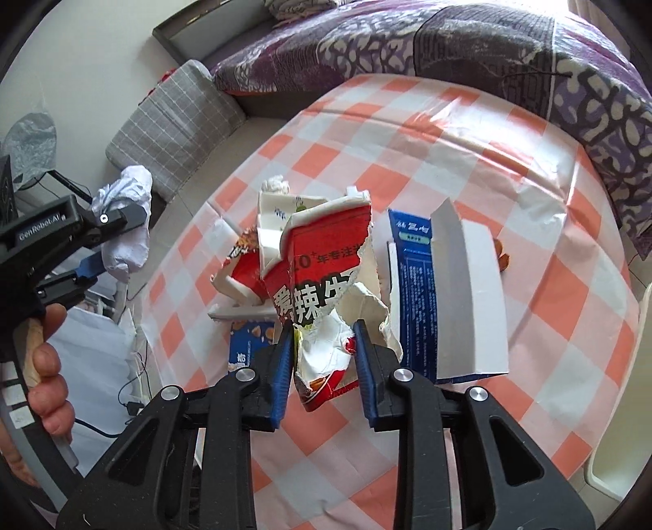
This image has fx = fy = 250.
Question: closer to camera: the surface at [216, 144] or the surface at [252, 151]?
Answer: surface at [252, 151]

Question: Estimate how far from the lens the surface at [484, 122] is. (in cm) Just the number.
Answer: 24.1

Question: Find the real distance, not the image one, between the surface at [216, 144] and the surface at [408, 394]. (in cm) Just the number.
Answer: 148.3

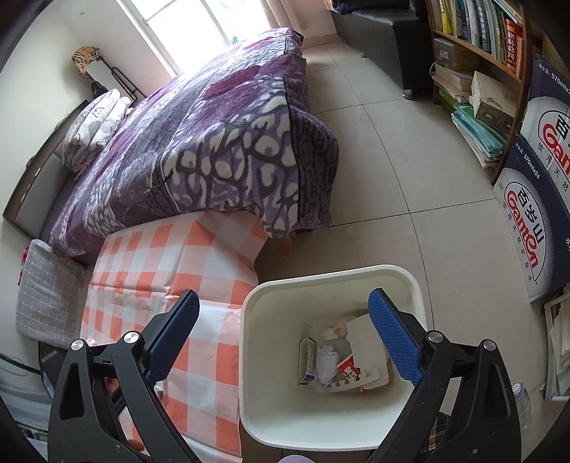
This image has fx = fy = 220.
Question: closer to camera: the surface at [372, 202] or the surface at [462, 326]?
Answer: surface at [462, 326]

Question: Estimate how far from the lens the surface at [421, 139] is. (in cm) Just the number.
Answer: 63.1

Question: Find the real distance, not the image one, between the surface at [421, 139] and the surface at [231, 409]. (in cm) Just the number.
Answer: 90.6

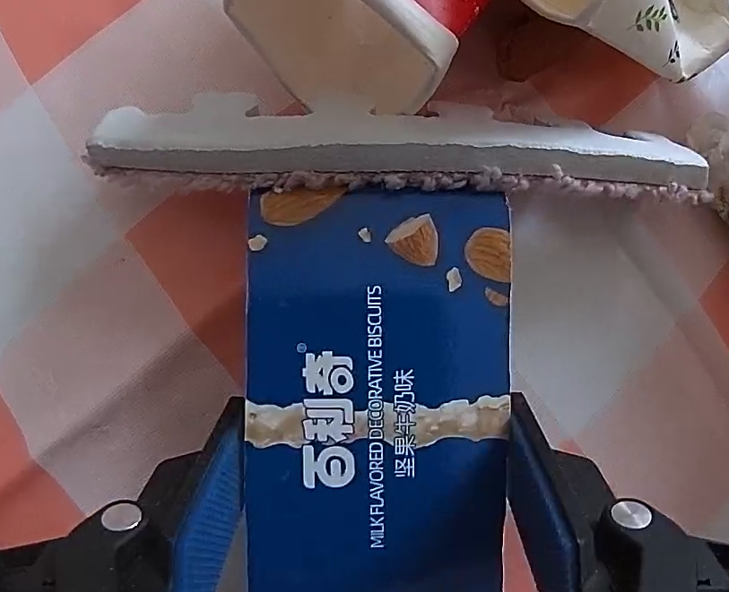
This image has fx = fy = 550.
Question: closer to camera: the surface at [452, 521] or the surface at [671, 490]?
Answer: surface at [452, 521]

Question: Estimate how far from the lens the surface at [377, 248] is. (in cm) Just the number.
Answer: 11.3

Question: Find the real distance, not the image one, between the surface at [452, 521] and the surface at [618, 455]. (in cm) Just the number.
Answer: 5.9

